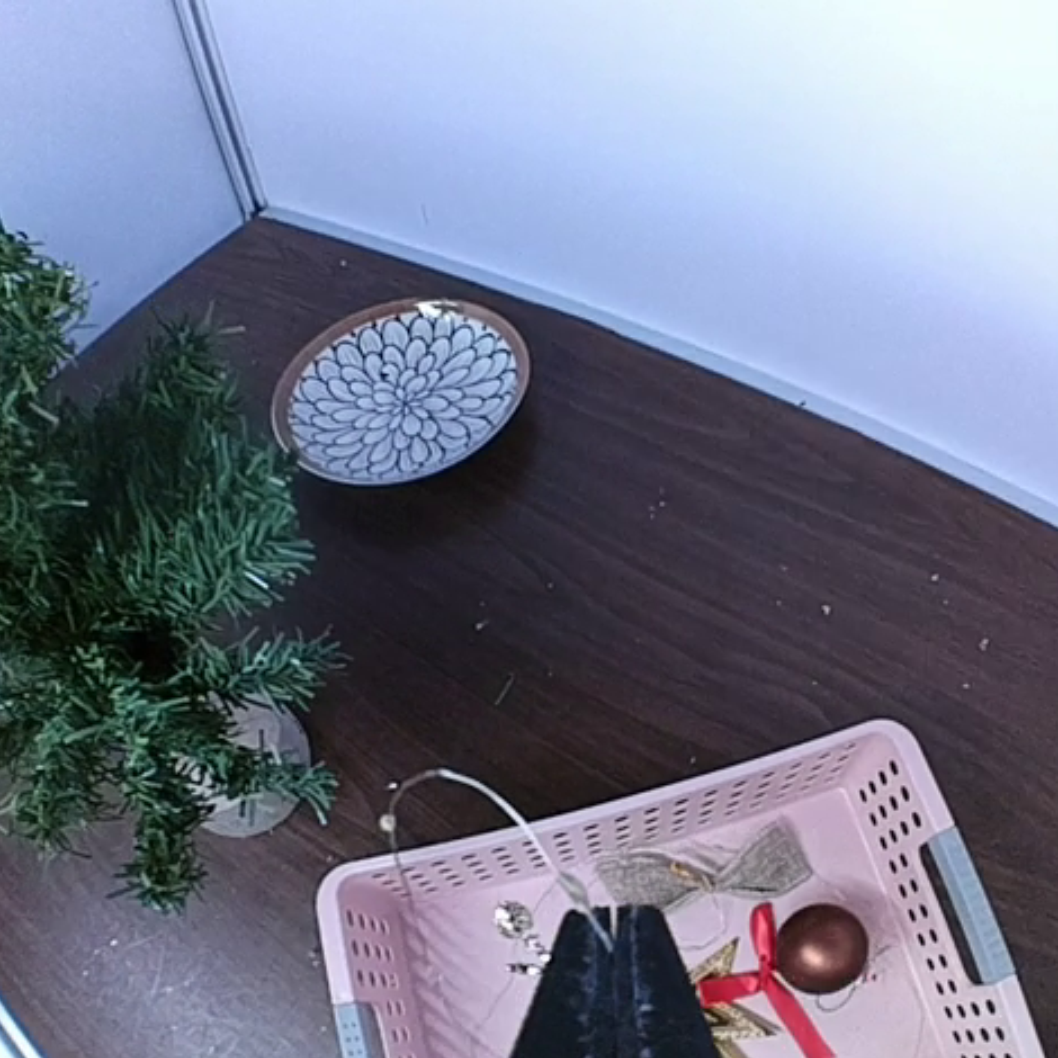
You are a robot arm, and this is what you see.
For horizontal centring in the image, the dark red ball has to move to the left.
For the burlap bow to get to the patterned plate at [404, 383], it must be dragged across the image to the left.
Looking at the image, the patterned plate at [404, 383] is positioned relative to the gold star in this vertical direction: up.
In the photo, the gold star appears, relative to the patterned plate at [404, 383], more to the right.
the burlap bow is the destination; in depth from the camera, the patterned plate at [404, 383] goes closer
Pushing the gold star to the patterned plate at [404, 383] moves it, in depth from the camera, farther
In image terms, the vertical direction the patterned plate at [404, 383] must move to reach the dark red ball is down.
Against the patterned plate at [404, 383], in depth from the camera, the dark red ball is closer.
